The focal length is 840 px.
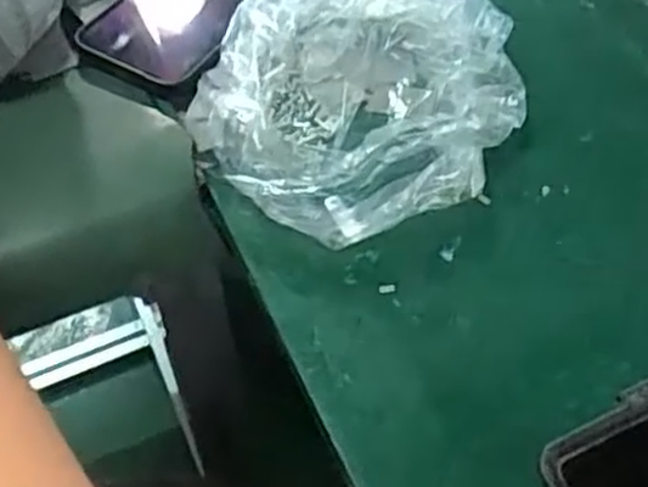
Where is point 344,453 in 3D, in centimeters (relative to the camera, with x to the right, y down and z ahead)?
(0.8, 8.0, 33.2)

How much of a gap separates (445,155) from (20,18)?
8.82 inches

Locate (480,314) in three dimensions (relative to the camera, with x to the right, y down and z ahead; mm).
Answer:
(69, 30, 371)

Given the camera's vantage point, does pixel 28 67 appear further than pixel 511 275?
Yes

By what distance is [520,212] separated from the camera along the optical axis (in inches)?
15.76

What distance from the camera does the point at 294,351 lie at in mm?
359

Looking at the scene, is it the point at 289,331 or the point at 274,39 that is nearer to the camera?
the point at 289,331

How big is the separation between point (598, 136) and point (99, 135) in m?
0.257

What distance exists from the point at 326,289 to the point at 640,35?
0.242m

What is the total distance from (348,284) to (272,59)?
0.412 feet

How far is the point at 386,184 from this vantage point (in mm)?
386

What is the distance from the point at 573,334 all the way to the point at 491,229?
0.205ft

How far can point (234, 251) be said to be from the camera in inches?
15.37

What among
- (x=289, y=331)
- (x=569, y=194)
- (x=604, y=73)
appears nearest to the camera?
(x=289, y=331)

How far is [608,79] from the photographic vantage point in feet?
1.482

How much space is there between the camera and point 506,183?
15.95 inches

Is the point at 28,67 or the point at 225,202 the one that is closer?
the point at 225,202

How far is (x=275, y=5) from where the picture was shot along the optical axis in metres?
0.435

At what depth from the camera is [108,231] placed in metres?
0.402

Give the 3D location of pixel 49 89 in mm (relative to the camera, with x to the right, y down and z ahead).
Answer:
(-145, -81, 438)

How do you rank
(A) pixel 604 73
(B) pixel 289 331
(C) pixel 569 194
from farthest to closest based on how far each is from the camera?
(A) pixel 604 73 → (C) pixel 569 194 → (B) pixel 289 331

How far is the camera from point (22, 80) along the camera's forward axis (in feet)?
1.454

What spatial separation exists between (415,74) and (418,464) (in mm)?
197
